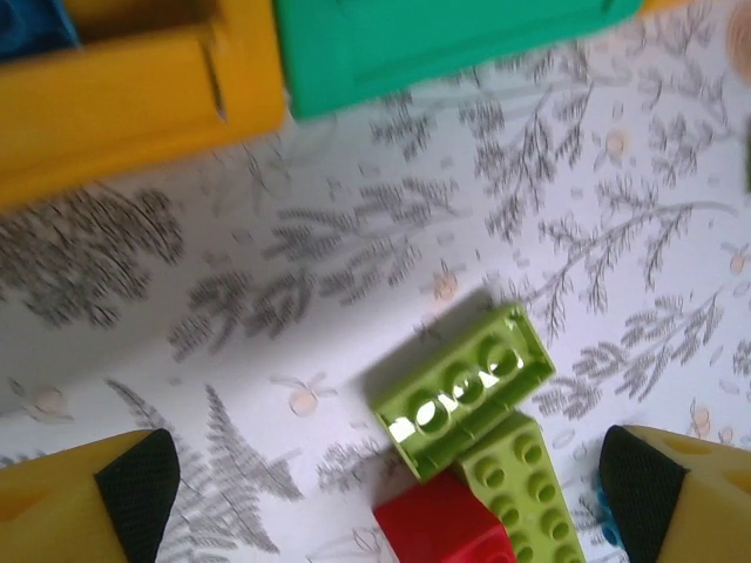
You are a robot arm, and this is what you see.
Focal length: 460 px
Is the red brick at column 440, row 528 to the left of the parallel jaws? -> nope
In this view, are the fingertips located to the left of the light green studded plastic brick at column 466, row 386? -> yep
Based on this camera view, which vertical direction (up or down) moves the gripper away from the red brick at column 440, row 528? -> up
